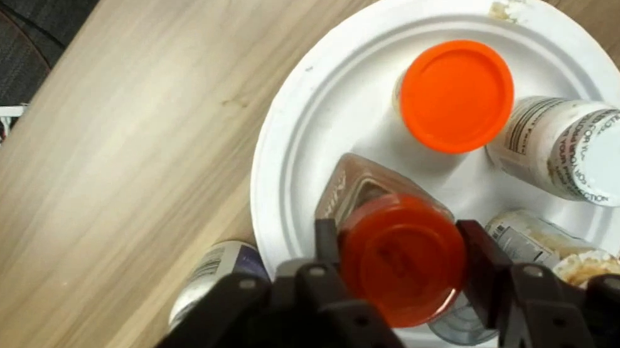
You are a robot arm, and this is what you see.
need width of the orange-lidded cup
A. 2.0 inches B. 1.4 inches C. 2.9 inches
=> A
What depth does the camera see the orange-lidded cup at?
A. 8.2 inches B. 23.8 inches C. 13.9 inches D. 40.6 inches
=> A
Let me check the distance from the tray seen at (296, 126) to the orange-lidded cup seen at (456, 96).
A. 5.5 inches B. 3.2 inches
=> B
